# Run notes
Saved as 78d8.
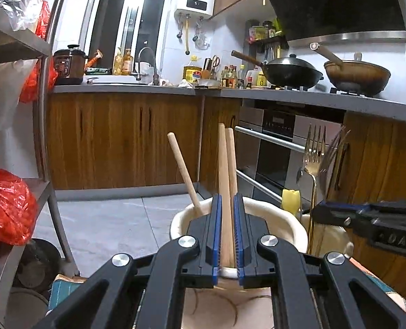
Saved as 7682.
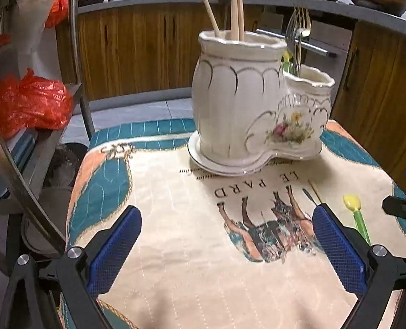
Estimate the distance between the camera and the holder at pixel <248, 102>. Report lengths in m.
0.172 metres
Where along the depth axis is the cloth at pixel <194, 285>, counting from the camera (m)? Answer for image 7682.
0.150 metres
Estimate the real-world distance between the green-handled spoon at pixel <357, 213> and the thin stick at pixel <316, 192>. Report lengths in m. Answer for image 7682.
0.059 metres
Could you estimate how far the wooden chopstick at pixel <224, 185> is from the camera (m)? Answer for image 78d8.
0.131 metres
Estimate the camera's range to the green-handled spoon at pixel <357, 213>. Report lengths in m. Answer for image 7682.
0.194 metres
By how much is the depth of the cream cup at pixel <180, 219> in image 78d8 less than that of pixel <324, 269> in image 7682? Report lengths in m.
0.024 metres
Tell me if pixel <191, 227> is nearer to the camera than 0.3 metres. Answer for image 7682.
Yes
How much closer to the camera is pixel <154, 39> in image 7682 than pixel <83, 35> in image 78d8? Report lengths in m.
0.219 metres
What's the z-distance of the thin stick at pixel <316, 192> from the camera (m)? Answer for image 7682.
0.229 metres
